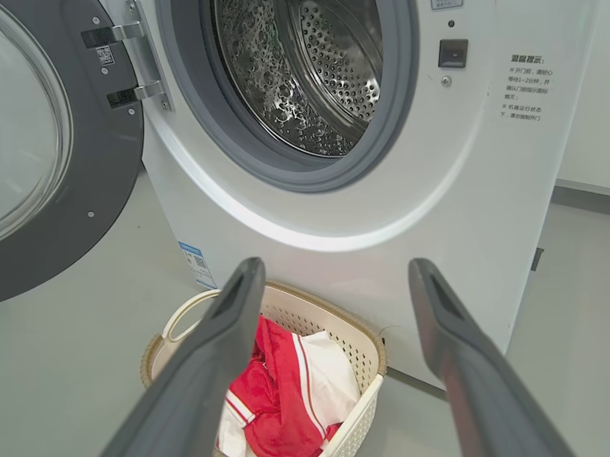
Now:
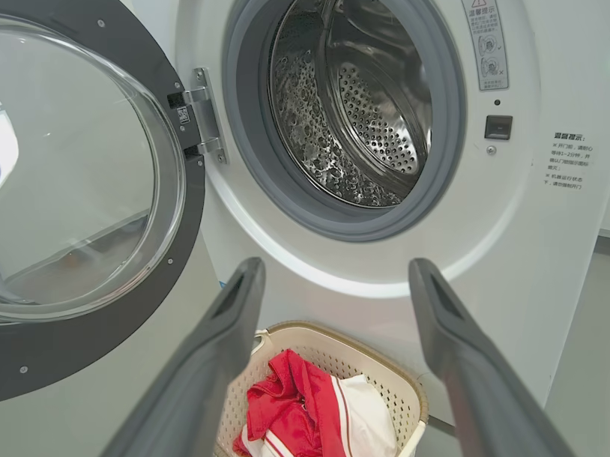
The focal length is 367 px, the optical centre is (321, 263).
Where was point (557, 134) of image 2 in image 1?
[514, 57]
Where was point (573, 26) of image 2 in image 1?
out of view
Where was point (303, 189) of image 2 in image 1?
[259, 139]
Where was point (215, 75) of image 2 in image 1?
[149, 8]
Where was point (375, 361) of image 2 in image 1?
[337, 317]
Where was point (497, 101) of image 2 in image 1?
[451, 22]
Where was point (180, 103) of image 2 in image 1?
[113, 39]
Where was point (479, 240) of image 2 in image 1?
[436, 184]
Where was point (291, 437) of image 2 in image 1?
[251, 395]
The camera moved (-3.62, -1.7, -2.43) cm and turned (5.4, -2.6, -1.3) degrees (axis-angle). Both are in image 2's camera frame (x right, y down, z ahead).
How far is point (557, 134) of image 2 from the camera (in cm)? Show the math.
Same point in image 1: (514, 57)
Lens distortion: small
Without the rotation = (514, 57) rotated by (-5.4, 2.6, 1.3) degrees = (530, 100)
Shift in y = 100 − 134 = -34 px
Pixels from centre = 100 − 263 = -163 px
Depth = (focal length × move down − pixels from centre × move ahead) / shift = (367 × (-1.7) − (-163) × (-2.43)) / (-34) = (-623.9 − 396.09) / (-34) = -1019.99 / (-34) = 30.0 cm
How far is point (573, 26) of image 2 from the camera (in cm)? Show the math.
Same point in image 1: out of view, so can't triangulate
Estimated depth ≈ 25.8 cm
